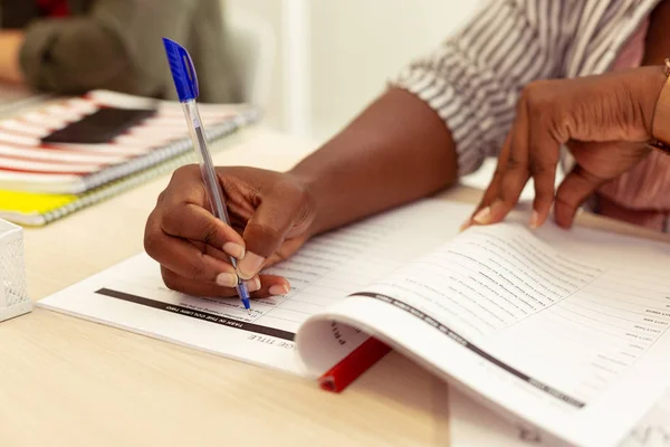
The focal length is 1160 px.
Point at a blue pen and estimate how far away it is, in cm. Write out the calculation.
Pixel: (199, 139)
Edge pixels: (172, 40), (250, 313)
Span in pixels = √((250 − 172)² + (313 − 40)²) = 284 px
True span ≈ 14.5 cm
Depth = focal length × true span / span in pixels = 1160 × 14.5 / 284 = 59.2 cm
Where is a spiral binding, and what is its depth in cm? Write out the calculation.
Pixel: (145, 168)
Edge pixels: (42, 217), (259, 112)
Span in pixels = √((259 − 42)² + (217 − 112)²) = 241 px
True span ≈ 17.0 cm
Depth = focal length × true span / span in pixels = 1160 × 17.0 / 241 = 81.8 cm
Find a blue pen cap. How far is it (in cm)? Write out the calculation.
Pixel: (181, 70)
Edge pixels: (171, 39), (191, 98)
Span in pixels = √((191 − 171)² + (98 − 39)²) = 62 px
True span ≈ 3.1 cm
Depth = focal length × true span / span in pixels = 1160 × 3.1 / 62 = 58.0 cm
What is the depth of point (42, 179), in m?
0.762
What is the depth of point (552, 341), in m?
0.545
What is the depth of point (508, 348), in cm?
53.5
